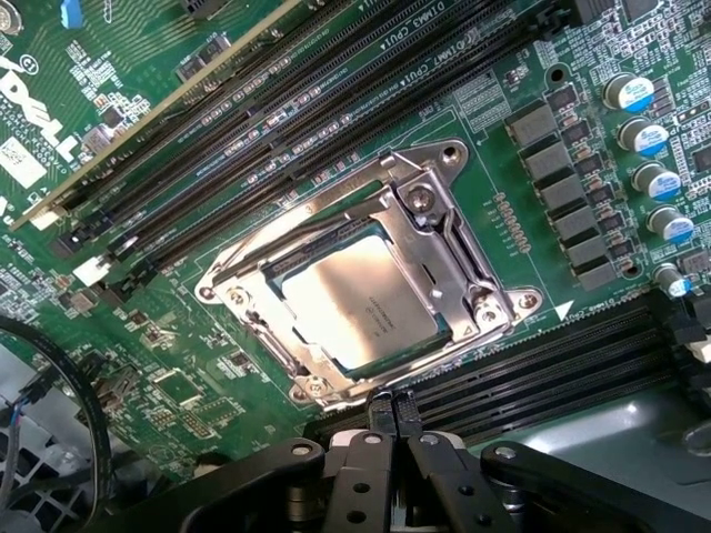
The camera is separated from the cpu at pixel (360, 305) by 14.2 cm.
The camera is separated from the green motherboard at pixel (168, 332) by 16.6 cm.
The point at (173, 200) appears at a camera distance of 13.5 cm.
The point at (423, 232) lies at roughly 12.9 cm from the camera.
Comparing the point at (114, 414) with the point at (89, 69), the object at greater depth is the point at (114, 414).
